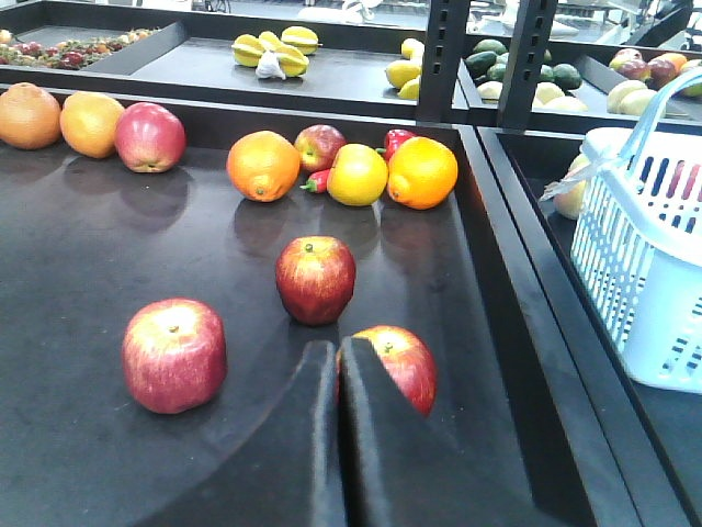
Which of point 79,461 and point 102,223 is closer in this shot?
point 79,461

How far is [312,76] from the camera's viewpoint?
133.0cm

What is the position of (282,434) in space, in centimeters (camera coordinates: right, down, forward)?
(-0.8, 2.8, 8.0)

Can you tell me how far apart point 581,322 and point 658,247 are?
8.0 cm

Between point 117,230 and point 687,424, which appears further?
point 117,230

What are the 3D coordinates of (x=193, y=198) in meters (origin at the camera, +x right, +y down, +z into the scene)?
(-0.193, -0.057, 0.737)

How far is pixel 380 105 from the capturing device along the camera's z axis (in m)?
0.948

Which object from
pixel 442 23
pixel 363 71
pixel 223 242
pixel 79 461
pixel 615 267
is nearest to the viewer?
pixel 79 461

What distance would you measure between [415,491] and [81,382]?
17.10 inches

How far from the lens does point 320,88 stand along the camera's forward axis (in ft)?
4.081

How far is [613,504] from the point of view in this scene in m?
0.293

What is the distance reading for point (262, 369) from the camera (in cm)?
46.1

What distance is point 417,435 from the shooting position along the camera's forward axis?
0.079 m

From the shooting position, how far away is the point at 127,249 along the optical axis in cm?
61.4

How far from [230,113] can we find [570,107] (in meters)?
0.600

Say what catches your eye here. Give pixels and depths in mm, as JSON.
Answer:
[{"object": "yellow fruit", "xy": [358, 174], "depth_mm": 696}]

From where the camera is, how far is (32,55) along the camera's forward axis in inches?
50.04

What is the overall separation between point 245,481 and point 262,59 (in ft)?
4.229
